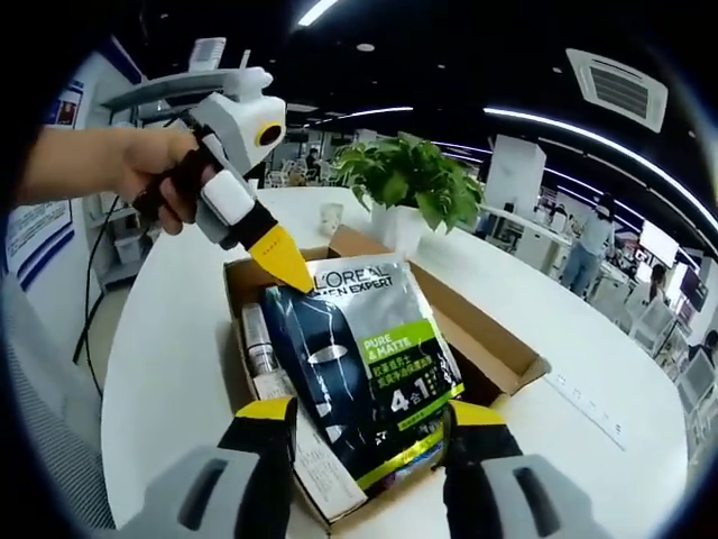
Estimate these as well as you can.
> Pixel <417, 347>: less than 200 millimetres from camera?
yes
> Give the depth of pixel <320, 254> relative to the camera.
around 329 millimetres
> Checking: how far is pixel <263, 361> from my camera right now?
around 218 millimetres
> Between pixel <309, 195> and pixel <417, 347>, how far is it?
around 1203 millimetres
> Pixel <272, 384> and pixel <309, 195>: which of them is farther from the lens?
pixel <309, 195>
> Where along the depth axis is pixel <432, 299>, counting from the camera?
around 375 millimetres
> How far does the camera sit from pixel <461, 237>?
around 901 millimetres
